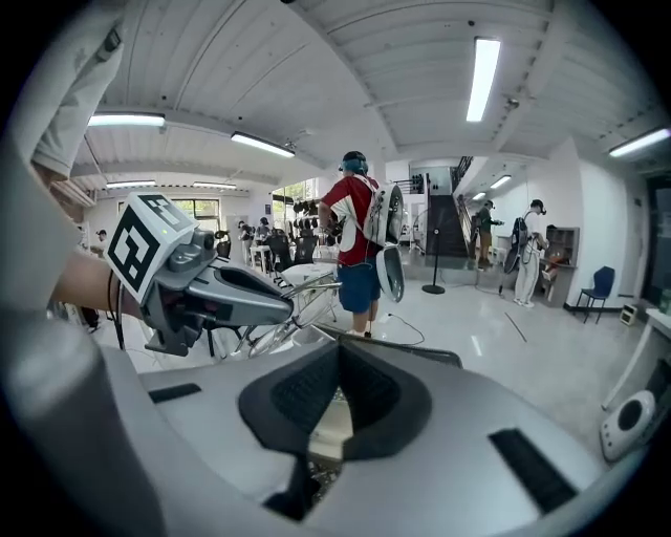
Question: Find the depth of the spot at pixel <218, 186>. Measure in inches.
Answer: 137.7 inches

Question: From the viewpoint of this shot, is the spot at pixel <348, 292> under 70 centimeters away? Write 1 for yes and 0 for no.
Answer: 0

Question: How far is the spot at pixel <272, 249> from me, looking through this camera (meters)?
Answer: 2.919 meters

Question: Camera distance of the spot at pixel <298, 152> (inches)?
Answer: 117.0 inches

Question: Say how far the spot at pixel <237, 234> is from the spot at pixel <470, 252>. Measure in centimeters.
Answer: 766.3 centimeters

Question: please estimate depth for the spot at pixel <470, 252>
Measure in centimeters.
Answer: 399.6 centimeters

